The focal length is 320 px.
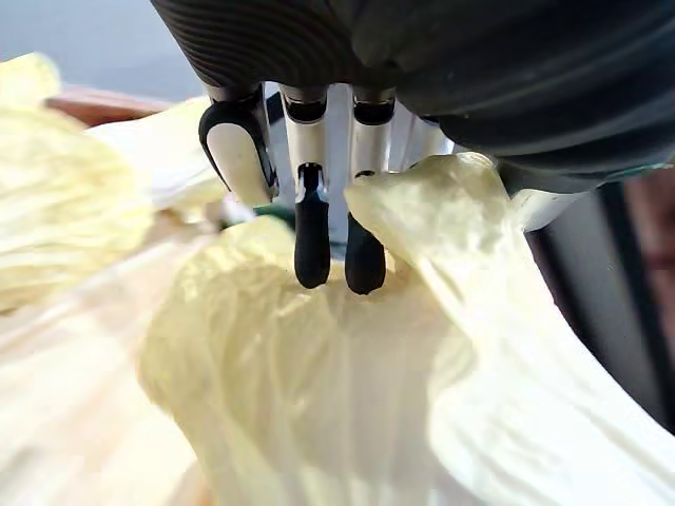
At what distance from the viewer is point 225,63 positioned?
6.6 cm

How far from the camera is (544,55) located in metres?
0.042

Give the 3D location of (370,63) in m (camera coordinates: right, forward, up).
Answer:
(0.004, 0.055, 0.034)

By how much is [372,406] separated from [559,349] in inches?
2.41

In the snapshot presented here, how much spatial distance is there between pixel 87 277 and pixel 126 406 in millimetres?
80

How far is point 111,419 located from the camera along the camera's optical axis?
181 mm

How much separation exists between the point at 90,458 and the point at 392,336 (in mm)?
173

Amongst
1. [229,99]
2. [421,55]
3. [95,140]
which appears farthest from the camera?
[95,140]

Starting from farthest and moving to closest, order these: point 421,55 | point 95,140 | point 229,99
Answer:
point 95,140 → point 229,99 → point 421,55

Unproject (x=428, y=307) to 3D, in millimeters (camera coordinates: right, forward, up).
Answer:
(28, 109, -15)

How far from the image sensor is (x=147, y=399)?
7.77 inches

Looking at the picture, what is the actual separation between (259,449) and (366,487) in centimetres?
4.2

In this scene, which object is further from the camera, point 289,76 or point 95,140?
point 95,140

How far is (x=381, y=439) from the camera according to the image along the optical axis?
0.327 feet

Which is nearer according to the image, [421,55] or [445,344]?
[421,55]

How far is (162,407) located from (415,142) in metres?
0.190

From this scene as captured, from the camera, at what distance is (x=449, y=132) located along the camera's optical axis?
65 mm

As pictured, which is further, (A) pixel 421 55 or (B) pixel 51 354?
(B) pixel 51 354

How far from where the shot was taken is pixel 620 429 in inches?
3.75

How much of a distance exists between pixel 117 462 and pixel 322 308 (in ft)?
0.483

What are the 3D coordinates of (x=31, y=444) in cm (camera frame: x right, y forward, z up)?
(-15.2, 15.1, -8.8)

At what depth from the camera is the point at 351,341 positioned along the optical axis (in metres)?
0.120

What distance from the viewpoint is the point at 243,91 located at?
81mm
